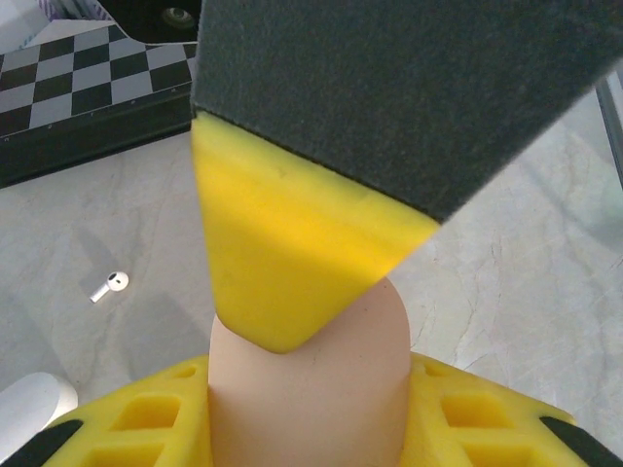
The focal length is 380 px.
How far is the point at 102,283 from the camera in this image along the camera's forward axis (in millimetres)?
300

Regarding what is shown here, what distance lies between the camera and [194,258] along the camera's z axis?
1.001 ft

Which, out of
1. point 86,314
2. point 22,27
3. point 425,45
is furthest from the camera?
point 22,27

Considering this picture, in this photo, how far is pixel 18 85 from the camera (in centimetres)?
39.9

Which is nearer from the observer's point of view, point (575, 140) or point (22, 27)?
point (575, 140)

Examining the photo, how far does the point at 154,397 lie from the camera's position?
69 millimetres

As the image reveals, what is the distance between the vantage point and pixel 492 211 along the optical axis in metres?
0.30

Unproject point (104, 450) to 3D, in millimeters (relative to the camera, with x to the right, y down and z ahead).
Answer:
(-29, 31, 55)

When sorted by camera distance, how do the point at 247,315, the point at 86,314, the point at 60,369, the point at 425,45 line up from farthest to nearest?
the point at 86,314, the point at 60,369, the point at 247,315, the point at 425,45

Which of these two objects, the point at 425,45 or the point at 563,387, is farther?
the point at 563,387

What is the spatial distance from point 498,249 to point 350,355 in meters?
0.25

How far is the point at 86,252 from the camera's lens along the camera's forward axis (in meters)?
0.32

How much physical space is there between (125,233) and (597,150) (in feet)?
1.35

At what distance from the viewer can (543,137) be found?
1.107 feet

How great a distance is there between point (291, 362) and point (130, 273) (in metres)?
0.27

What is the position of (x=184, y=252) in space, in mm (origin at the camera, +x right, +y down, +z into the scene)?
(-98, 14, 309)

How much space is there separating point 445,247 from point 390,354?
22.9cm

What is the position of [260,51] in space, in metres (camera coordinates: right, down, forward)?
(-0.006, -0.023, 0.048)

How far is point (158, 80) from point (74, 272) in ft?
0.66

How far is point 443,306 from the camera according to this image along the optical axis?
0.858 ft

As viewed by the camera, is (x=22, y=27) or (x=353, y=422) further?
(x=22, y=27)

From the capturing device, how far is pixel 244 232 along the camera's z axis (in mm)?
56

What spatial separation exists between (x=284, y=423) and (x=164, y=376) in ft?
0.09
